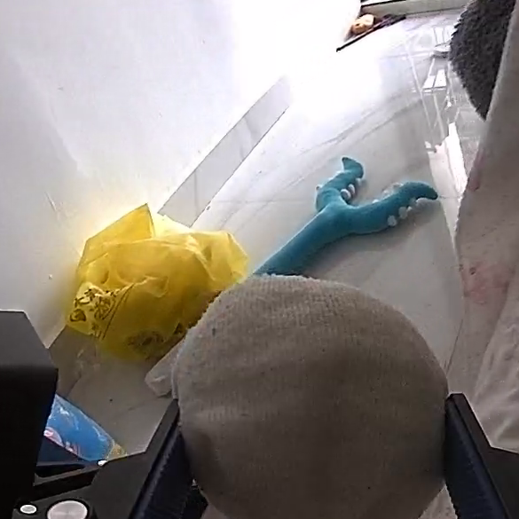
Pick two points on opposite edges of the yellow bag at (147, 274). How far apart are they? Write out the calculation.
Physical span ≈ 26.1 cm
Opposite edges: (88, 334), (192, 231)
Span in pixels = √((192 − 88)² + (334 − 231)²) = 146 px
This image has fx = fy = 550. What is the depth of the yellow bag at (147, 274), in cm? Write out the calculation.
Distance = focal length × physical span / span in pixels = 550 × 26.1 / 146 = 98.3 cm
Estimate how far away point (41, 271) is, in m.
0.938
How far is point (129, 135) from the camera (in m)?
1.115
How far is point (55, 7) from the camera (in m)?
0.907
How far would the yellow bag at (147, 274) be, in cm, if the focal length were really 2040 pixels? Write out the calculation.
Distance = focal length × physical span / span in pixels = 2040 × 26.1 / 146 = 364.7 cm
